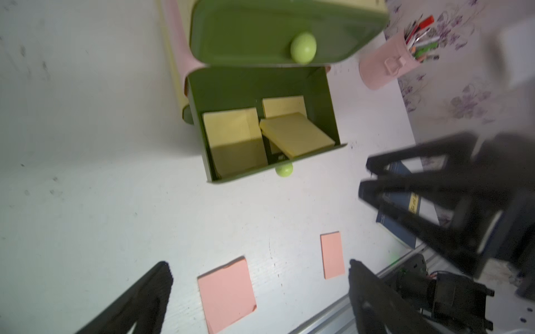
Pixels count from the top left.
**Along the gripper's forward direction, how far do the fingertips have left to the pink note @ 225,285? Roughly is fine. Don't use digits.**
twelve centimetres

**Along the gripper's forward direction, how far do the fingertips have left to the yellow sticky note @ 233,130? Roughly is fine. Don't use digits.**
eighteen centimetres

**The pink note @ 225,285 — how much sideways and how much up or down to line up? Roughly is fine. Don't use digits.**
six centimetres left and twenty centimetres down

